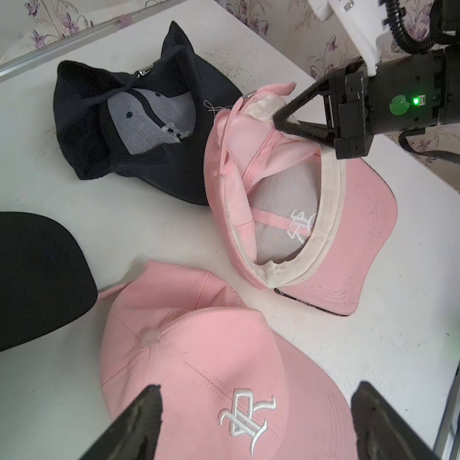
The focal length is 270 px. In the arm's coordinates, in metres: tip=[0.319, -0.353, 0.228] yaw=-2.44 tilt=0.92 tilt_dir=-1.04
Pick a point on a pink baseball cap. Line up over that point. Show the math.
Pink baseball cap: pixel (258, 429)
Spot straight below the gripper: (217, 385)
Error right in the picture ≈ 0.037 m
Error up in the picture ≈ -0.032 m
Picture right, in the arm's axes = (cos(yaw), sin(yaw)) = (cos(-2.44), sin(-2.44)) = (-0.764, -0.645)
Picture up, in the arm's axes = (-sin(yaw), cos(yaw)) = (0.645, -0.764)
Move = error right × picture right + error up × picture up = 0.037 × (-0.764, -0.645) + (-0.032) × (0.645, -0.764) = (-0.049, 0.001) m
Target = tip + move = (0.319, -0.353) + (-0.049, 0.001) = (0.270, -0.352) m
Distance to move = √((-0.049)² + 0.001²) = 0.049 m
Lined up already (within 0.02 m)? 0.049 ≥ 0.02, so no
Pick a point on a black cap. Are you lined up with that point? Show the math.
Black cap: pixel (87, 107)
Spot straight below the gripper: (217, 385)
Error right in the picture ≈ -0.159 m
Error up in the picture ≈ 0.253 m
Picture right, in the arm's axes = (cos(yaw), sin(yaw)) = (cos(-2.44), sin(-2.44)) = (-0.764, -0.645)
Picture up, in the arm's axes = (-sin(yaw), cos(yaw)) = (0.645, -0.764)
Move = error right × picture right + error up × picture up = -0.159 × (-0.764, -0.645) + 0.253 × (0.645, -0.764) = (0.285, -0.091) m
Target = tip + move = (0.319, -0.353) + (0.285, -0.091) = (0.604, -0.444) m
Distance to move = √(0.285² + (-0.091)²) = 0.299 m
Lined up (within 0.02 m)? 0.299 ≥ 0.02, so no
